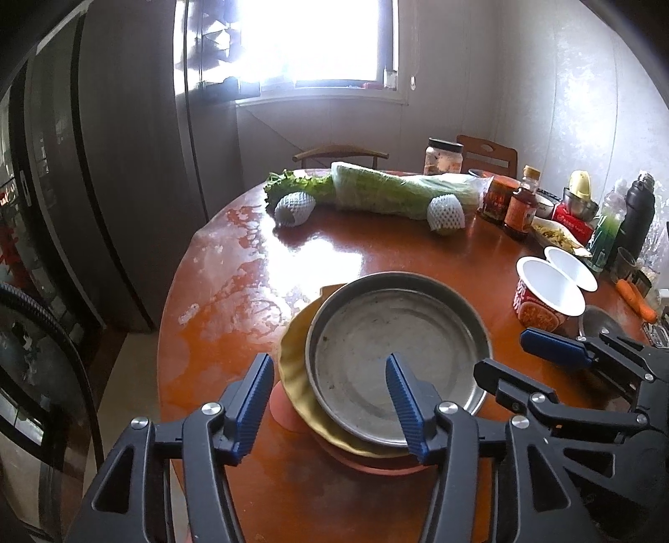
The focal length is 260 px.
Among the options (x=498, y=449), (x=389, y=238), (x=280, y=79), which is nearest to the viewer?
(x=498, y=449)

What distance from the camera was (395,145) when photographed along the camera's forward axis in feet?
4.034

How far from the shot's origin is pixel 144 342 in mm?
1069

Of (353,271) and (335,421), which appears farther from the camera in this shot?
(353,271)

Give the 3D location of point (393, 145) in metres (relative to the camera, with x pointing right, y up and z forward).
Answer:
(0.338, 0.813, 1.229)

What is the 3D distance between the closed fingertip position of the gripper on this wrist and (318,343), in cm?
6.0

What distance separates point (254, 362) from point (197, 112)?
0.930 m

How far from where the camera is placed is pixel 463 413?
72 millimetres

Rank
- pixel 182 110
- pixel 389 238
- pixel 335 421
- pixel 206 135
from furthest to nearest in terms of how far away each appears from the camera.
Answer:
pixel 206 135
pixel 182 110
pixel 389 238
pixel 335 421

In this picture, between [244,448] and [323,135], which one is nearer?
[244,448]

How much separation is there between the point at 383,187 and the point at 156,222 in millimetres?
792

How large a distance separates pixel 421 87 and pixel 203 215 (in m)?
1.275

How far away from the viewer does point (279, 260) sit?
332mm

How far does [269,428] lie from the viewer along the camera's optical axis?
0.555 ft

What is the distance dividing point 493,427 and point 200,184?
0.964 m

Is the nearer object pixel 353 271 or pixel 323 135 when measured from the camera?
pixel 353 271

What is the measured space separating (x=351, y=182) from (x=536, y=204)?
36.6 cm

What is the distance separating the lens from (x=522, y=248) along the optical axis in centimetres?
38.7

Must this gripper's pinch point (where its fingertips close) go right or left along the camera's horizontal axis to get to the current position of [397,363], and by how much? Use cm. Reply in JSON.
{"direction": "right", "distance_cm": 3.0}

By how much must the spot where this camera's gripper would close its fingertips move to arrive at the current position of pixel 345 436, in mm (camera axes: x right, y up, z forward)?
(8, -51, 5)

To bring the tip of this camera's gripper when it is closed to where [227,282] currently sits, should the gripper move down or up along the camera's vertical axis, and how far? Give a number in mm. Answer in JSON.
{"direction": "up", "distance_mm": 47}

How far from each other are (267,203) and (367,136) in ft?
3.364

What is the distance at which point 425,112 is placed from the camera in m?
1.099

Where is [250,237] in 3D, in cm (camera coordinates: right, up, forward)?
(-12.8, 8.4, 38.0)

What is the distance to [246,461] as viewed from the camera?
147 mm

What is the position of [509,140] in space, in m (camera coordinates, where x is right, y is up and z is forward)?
(1.038, 0.888, 1.041)

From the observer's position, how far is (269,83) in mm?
971
